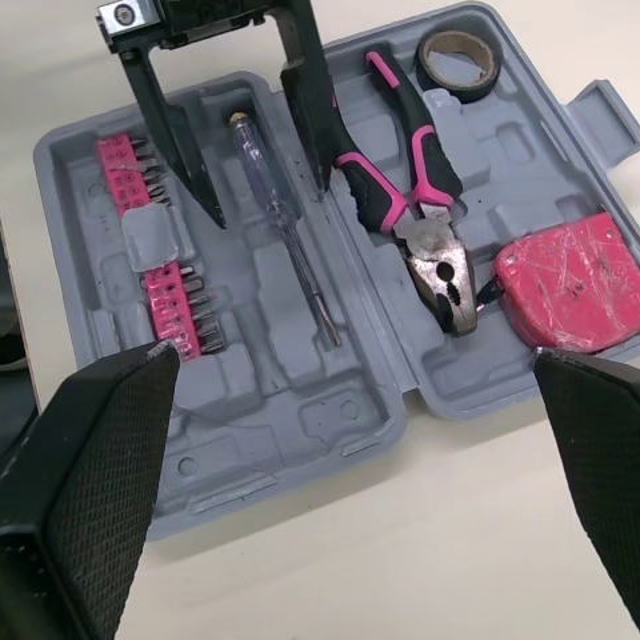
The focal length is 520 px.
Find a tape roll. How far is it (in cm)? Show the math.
Location: (450, 43)
Edges: (419, 51), (497, 79)
Apparent span = sqrt((497 - 419)^2 + (79 - 51)^2) = 83 px
Physical span ≈ 4.1 cm
Depth = focal length * physical span / apparent span = 520 * 4.1 / 83 = 25.7 cm
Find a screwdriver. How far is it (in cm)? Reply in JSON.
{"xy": [246, 136], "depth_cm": 24.9}
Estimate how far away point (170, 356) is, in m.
0.10
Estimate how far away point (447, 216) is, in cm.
22.8
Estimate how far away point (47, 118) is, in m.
0.28
